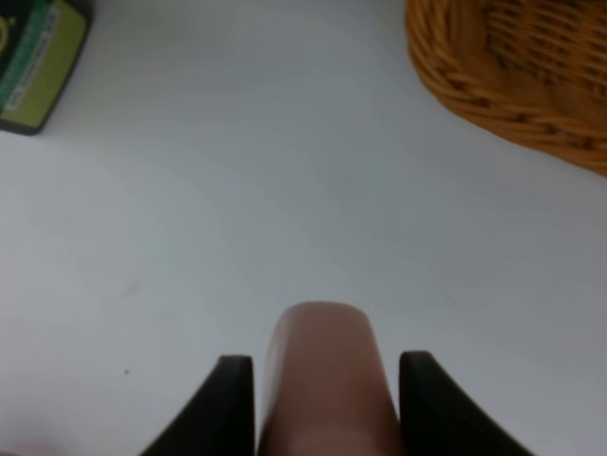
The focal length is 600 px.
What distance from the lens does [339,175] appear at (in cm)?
26.5

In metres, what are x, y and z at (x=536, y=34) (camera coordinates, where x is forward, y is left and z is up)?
(0.245, -0.094, 0.078)

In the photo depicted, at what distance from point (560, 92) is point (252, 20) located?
5.23 inches

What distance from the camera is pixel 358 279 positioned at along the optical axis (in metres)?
0.266

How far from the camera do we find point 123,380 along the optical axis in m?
0.271

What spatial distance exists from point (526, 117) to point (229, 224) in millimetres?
131

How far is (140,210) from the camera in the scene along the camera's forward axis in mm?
268

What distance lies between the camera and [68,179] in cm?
26.8

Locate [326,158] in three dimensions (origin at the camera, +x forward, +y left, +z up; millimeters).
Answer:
(265, -10, 31)

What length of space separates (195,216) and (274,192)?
37mm

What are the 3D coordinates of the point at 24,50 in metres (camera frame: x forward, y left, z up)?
(0.229, 0.105, 0.067)

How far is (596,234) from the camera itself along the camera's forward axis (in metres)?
0.264

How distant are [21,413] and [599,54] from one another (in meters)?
0.291

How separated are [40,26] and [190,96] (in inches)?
2.52

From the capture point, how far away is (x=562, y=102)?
0.241 m

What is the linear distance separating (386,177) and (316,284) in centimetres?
5.7

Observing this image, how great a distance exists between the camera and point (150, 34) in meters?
0.265

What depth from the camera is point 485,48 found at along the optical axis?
0.241 m
